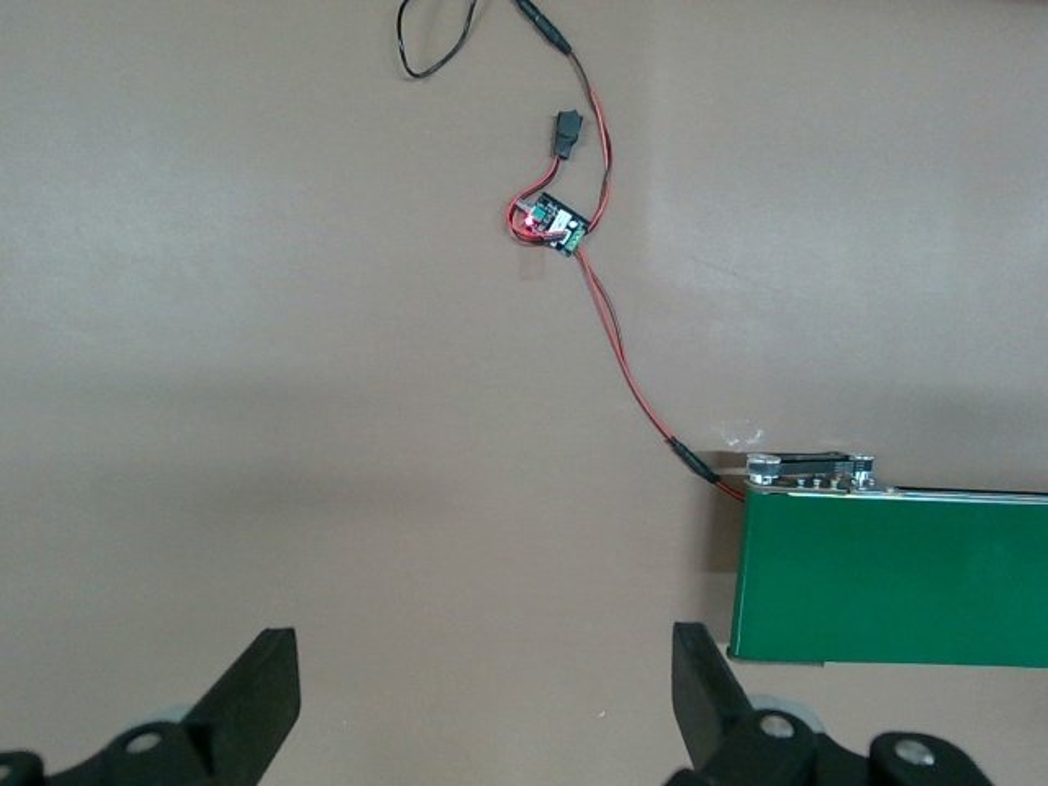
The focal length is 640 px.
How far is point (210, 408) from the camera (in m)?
0.56
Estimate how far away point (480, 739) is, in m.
0.62
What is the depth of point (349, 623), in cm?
59.6
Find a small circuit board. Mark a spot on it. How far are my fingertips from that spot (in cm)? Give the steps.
Where the fingertips would meet: at (489, 640), depth ≈ 16.4 cm
Small circuit board: at (551, 216), depth ≈ 53.9 cm
Forward = object depth − fingertip depth = 53.9 − 16.4 = 37.5 cm
Right of the fingertips ≈ 2.9 cm
Down from the fingertips ≈ -21.8 cm
Total distance = √(forward² + right² + down²) = √(37.5² + 2.9² + (-21.8)²) = 43.5 cm
